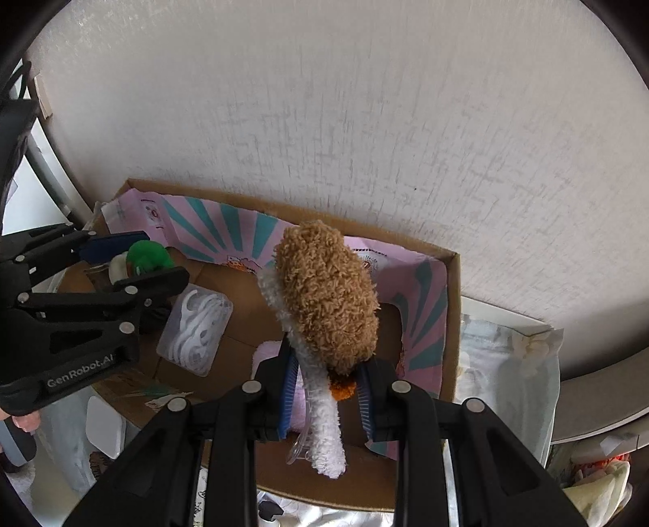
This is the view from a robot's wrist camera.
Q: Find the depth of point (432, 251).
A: I'd say 0.160 metres.
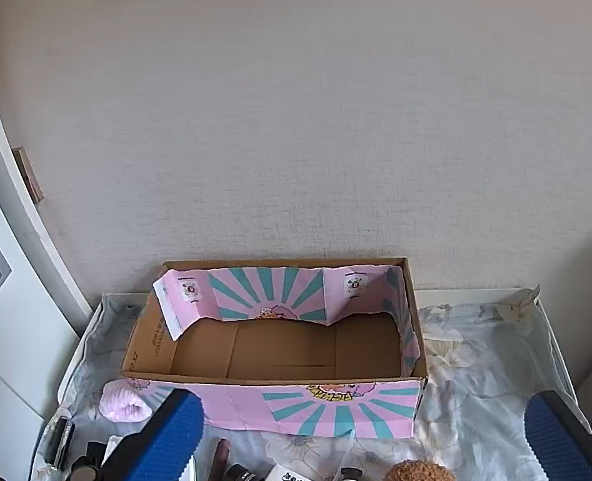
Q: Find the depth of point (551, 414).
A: I'd say 0.073 metres.
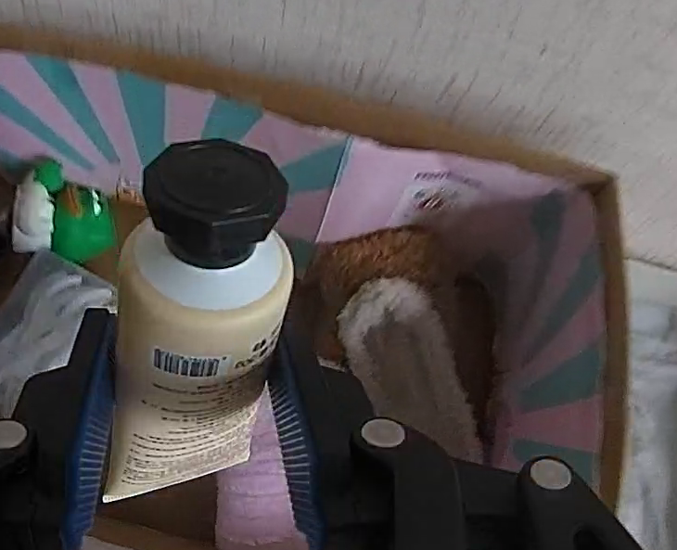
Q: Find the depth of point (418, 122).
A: I'd say 0.178 metres.
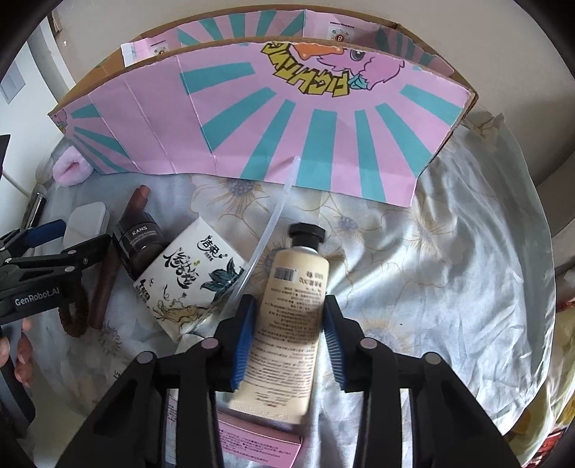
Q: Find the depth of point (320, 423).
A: I'd say 0.090 metres.
